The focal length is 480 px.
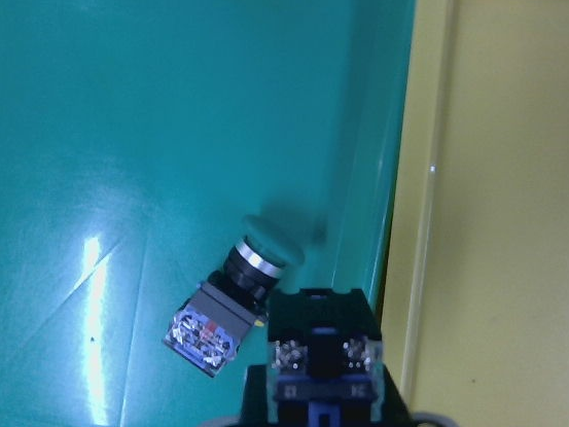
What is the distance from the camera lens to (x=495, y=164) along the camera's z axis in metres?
0.256

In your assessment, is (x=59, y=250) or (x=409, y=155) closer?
(x=409, y=155)

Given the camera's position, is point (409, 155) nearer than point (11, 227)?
Yes

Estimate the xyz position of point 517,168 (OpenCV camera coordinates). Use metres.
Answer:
(0.124, -0.024, 0.256)

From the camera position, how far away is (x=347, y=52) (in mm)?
255

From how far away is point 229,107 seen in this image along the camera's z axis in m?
0.259

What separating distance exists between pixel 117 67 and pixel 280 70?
0.088 m

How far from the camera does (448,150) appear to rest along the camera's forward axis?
25.6cm

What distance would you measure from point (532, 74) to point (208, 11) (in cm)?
17.4

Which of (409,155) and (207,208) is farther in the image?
(207,208)

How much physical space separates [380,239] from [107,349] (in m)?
0.165

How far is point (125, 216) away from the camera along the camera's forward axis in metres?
0.265

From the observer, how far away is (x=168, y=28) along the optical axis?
25.7cm

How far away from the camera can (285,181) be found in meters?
0.260

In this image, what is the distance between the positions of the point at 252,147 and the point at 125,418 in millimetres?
171

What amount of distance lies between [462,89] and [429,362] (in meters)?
0.149

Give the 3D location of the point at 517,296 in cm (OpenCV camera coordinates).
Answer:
(12.6, 4.5, 26.0)

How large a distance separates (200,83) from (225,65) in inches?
0.67

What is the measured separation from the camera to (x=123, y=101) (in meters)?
0.261

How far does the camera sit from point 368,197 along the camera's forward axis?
247mm

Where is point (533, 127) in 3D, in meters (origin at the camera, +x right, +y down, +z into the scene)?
(0.131, -0.046, 0.254)
